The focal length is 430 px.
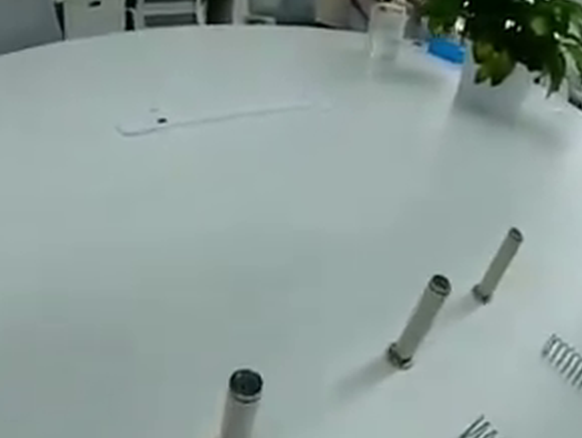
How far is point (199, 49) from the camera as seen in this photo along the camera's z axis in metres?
0.78

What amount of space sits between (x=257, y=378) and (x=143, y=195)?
22.6 centimetres

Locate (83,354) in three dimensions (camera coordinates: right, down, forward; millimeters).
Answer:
(-107, 66, 191)

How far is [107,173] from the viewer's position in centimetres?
34.1

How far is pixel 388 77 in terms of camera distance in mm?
821

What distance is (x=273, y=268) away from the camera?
0.27 metres

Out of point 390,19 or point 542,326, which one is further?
point 390,19

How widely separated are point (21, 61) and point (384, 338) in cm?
82.6

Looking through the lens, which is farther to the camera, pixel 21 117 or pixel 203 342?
pixel 21 117

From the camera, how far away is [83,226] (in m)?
0.28

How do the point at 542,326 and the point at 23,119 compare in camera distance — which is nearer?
the point at 542,326

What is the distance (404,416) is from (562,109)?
5.132 ft

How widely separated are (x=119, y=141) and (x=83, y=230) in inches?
5.93

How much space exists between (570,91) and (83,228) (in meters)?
3.65

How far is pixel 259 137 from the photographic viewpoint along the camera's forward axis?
443 mm

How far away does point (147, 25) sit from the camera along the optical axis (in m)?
2.64

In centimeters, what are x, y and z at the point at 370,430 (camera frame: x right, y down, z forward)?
(4.1, 10.1, 18.5)

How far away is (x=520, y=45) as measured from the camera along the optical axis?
66.5cm

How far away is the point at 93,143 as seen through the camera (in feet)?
1.27

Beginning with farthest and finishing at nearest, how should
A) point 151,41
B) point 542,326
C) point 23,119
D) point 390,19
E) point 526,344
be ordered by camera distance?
point 390,19, point 151,41, point 23,119, point 542,326, point 526,344

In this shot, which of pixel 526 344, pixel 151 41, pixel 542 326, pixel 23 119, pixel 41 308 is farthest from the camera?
pixel 151 41

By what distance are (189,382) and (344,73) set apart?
27.47 inches

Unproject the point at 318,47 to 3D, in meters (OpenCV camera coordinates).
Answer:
(0.071, -0.418, 0.969)
